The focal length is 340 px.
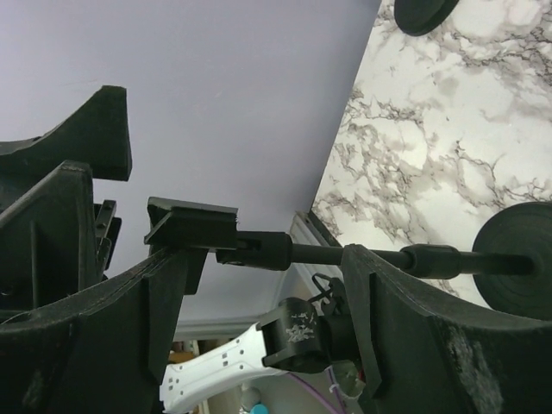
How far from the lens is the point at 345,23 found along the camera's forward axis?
0.559 metres

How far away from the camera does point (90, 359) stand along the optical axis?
2.91 inches

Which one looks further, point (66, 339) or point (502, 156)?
point (502, 156)

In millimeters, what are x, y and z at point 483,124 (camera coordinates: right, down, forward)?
(212, -87, 347)

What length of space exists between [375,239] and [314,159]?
0.238 meters

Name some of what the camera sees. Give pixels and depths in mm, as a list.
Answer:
- pole (310, 252): 204 mm

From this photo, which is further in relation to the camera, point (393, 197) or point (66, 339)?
point (393, 197)

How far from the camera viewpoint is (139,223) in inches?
24.42

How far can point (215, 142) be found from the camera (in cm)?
59.0

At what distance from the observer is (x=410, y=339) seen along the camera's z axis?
78 mm

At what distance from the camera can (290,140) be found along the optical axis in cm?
63.0

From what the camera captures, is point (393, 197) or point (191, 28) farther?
point (191, 28)

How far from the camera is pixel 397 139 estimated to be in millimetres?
463

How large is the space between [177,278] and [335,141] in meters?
0.514

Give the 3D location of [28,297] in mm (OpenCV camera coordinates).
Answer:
(-122, 43, 163)

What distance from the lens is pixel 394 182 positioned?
46.1 centimetres

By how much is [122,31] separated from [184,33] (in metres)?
0.084

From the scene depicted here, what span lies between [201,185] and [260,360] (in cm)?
32.7
